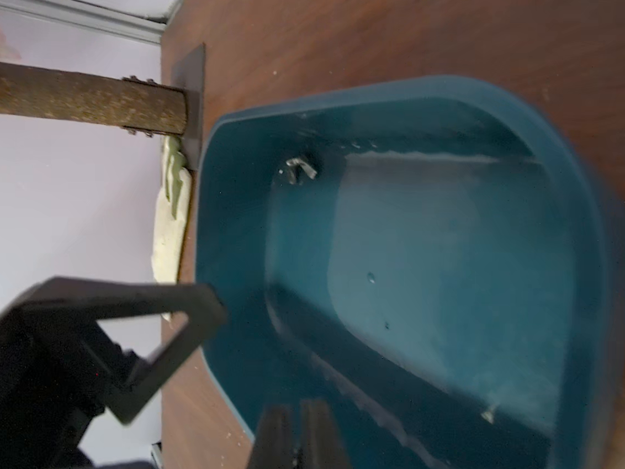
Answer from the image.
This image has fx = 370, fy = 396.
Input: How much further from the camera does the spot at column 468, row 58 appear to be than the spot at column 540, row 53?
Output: 0.023 m
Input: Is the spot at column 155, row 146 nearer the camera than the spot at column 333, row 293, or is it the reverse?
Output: the spot at column 333, row 293
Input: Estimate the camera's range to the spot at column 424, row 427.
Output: 0.188 m
